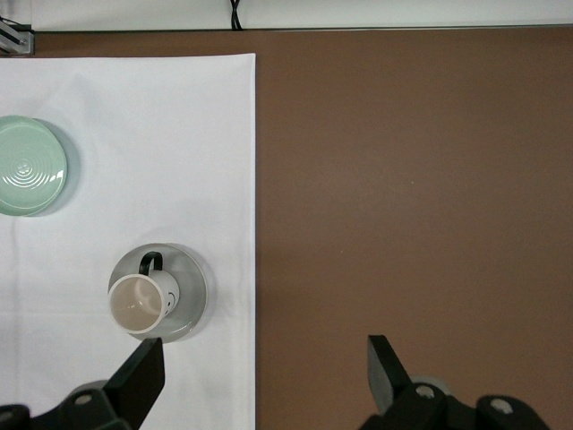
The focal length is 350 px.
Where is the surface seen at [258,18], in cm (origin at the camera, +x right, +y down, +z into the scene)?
(-5.6, -36.3, 63.0)

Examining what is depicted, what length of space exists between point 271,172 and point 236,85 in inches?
6.79

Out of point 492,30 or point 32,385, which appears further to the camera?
point 32,385

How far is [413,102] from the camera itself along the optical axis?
2.027ft

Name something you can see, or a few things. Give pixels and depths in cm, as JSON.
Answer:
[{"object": "gray plate", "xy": [191, 300], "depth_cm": 63.7}, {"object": "mug", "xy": [136, 303], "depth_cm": 63.4}]

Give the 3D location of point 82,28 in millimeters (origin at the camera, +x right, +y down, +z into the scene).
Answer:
(-389, -355, 647)

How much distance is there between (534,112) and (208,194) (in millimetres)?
601

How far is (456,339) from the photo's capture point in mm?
620

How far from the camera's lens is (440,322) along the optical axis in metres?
0.621

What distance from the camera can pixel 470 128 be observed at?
0.613 metres

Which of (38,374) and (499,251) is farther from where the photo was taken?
(38,374)

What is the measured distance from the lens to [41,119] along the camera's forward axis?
65.4 cm

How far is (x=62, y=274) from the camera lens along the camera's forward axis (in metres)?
0.657

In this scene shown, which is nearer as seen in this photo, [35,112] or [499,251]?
[499,251]

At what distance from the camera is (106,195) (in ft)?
2.131

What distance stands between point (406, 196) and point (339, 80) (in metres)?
0.242

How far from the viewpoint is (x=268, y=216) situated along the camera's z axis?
2.079ft

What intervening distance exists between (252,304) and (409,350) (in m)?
0.298
